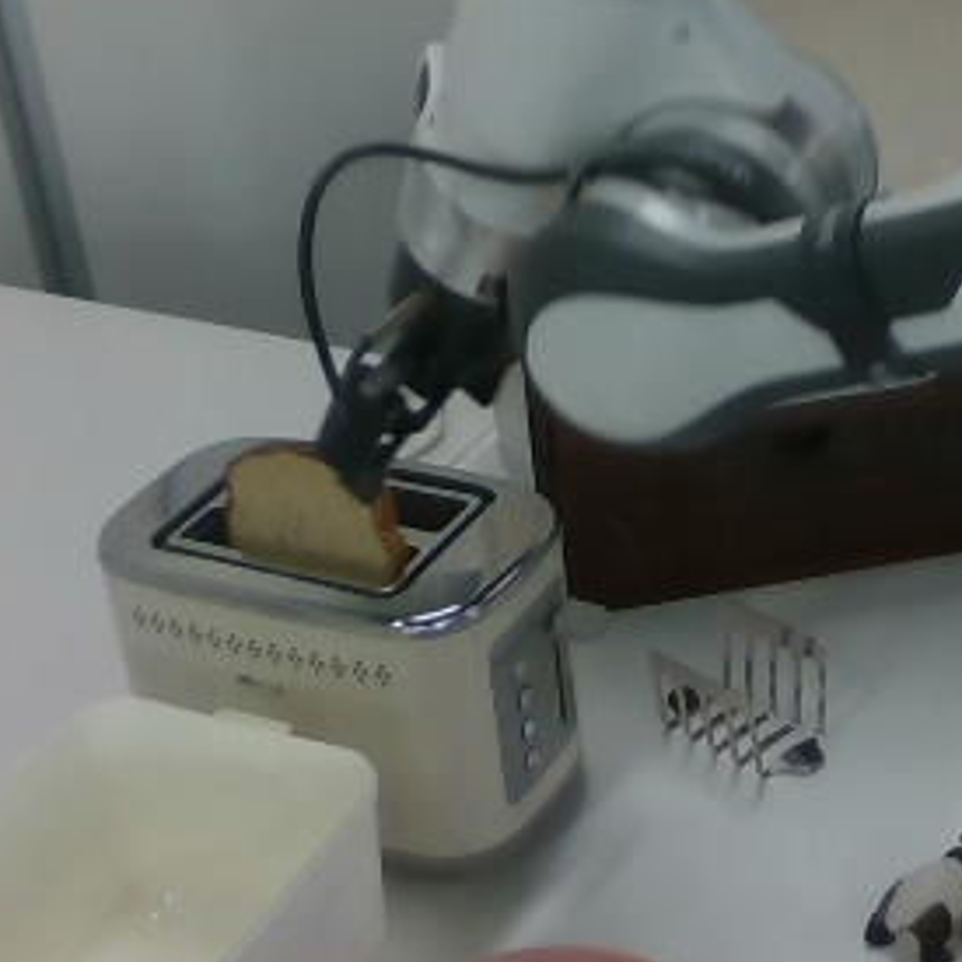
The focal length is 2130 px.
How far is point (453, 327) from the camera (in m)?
0.939
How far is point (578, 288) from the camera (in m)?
0.759
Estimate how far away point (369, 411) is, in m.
0.957
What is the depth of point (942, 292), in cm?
70.0
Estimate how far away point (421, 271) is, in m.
0.927
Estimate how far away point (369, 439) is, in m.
0.967
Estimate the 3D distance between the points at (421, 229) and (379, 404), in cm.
9.2
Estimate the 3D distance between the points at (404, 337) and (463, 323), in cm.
4.0
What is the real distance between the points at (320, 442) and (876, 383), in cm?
33.5
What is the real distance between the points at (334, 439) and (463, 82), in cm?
22.2
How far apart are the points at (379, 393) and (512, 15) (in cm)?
21.8
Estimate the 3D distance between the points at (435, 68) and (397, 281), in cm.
9.5
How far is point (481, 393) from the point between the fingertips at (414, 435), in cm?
4.4
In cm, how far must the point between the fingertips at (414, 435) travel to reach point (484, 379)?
4.6
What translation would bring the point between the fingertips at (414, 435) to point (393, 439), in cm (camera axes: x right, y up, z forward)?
-0.4, -0.6, -7.4
